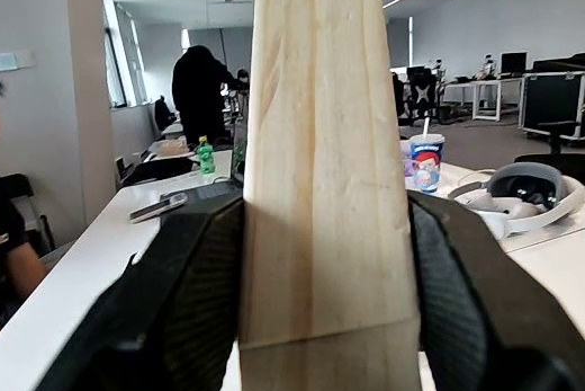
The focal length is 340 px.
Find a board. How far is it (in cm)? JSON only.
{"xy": [331, 320], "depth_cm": 7.5}
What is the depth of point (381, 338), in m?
0.073
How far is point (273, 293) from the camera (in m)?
0.078
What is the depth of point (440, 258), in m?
0.066
